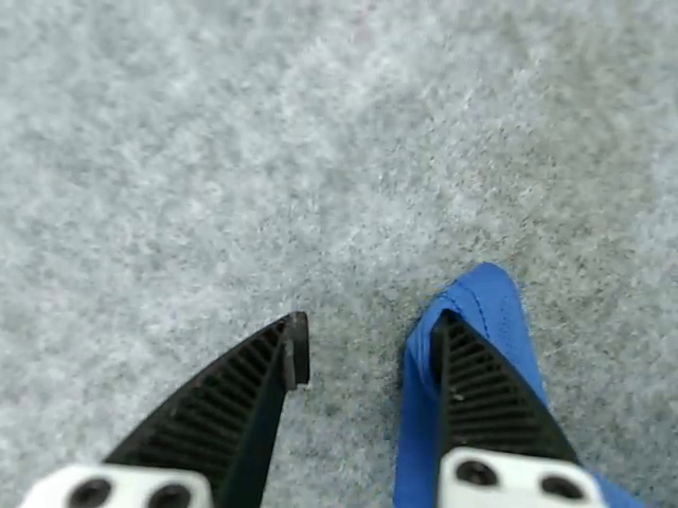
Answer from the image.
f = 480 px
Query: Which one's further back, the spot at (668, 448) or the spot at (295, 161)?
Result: spot at (668, 448)
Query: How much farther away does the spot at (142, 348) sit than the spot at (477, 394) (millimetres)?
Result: 37
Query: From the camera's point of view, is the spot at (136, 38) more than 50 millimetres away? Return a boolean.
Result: true
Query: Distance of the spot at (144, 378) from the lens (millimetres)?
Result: 134
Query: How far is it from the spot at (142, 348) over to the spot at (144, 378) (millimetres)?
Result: 9
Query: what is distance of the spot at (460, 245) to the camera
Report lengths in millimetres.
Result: 137
